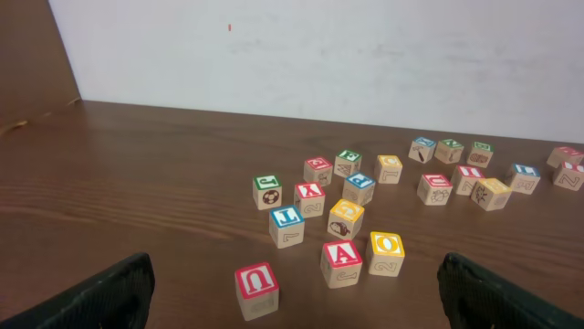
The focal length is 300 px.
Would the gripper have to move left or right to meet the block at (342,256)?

Right, I think.

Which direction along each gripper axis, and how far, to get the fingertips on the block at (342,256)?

Move the gripper 4.5 cm to the right, 12.4 cm down and 13.8 cm forward.

